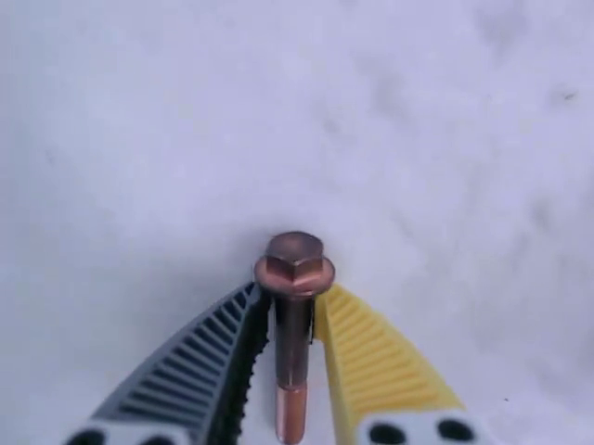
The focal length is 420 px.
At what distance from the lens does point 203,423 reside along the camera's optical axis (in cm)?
7.8

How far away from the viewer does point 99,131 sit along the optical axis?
0.351 feet

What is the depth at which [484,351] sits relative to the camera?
0.127m

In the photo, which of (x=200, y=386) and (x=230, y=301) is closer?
(x=200, y=386)

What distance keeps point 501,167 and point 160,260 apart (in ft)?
0.311

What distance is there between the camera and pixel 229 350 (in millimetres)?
95

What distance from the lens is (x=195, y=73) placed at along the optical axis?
10.1cm

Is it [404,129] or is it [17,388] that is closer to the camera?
[404,129]

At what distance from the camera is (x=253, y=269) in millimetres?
120

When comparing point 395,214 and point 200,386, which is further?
point 395,214

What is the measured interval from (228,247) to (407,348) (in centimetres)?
5.4

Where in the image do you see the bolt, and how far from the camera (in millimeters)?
(293,324), 113 millimeters

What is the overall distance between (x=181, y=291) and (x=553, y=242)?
0.104 m

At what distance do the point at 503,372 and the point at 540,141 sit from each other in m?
0.071

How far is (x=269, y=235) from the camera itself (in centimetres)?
11.6

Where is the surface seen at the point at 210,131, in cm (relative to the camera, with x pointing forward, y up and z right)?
(10.6, 2.4, -2.2)

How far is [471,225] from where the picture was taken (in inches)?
4.41

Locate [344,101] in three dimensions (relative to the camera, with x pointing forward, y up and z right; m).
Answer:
(0.102, 0.030, 0.011)
